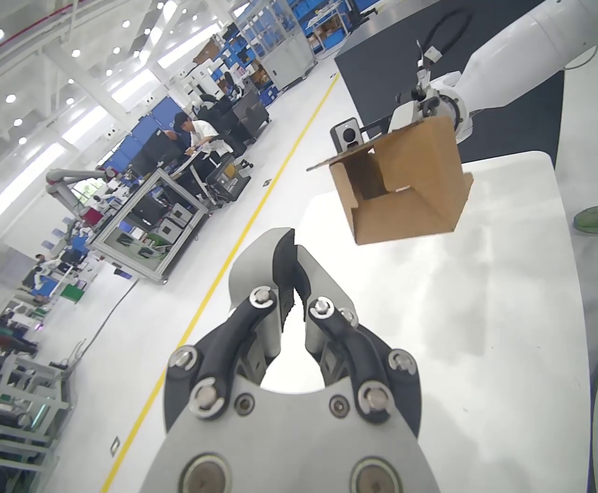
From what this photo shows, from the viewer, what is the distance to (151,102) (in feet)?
17.00

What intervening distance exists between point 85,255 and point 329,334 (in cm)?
661.6

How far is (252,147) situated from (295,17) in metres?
3.27

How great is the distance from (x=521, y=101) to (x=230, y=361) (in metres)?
1.27

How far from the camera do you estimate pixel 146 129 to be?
4885 mm

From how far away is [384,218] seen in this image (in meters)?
0.18

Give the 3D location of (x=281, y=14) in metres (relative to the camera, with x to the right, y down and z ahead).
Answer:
(-0.218, -5.071, 4.499)

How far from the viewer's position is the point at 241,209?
2.79 meters

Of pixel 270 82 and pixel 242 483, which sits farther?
pixel 270 82

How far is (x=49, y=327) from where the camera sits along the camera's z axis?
518.2 cm

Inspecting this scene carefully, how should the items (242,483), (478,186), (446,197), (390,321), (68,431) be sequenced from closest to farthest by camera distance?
(242,483) < (446,197) < (390,321) < (478,186) < (68,431)

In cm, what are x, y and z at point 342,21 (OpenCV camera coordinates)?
(111.7, -490.8, 450.5)

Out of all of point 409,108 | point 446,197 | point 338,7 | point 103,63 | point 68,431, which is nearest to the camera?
point 446,197

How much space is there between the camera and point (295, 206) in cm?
208.2

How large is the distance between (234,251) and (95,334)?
10.040ft

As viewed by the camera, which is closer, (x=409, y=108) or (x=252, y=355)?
(x=252, y=355)

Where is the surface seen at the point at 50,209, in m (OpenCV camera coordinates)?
(-5.324, -0.855, 4.563)

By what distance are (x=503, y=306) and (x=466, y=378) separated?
0.12m

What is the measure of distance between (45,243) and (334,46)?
315.01 inches

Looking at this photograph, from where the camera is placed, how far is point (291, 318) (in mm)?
551

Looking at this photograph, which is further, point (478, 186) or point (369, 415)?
point (478, 186)

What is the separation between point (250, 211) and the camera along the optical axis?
259.9cm

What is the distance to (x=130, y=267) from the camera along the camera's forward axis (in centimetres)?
259.7
